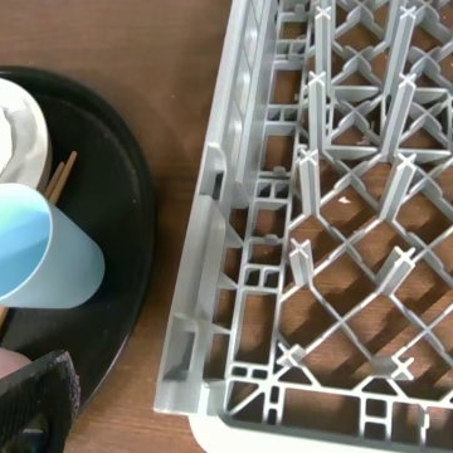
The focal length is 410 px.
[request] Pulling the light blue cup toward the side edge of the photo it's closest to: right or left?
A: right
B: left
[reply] B
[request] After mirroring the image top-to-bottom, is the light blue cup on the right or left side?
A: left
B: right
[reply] A
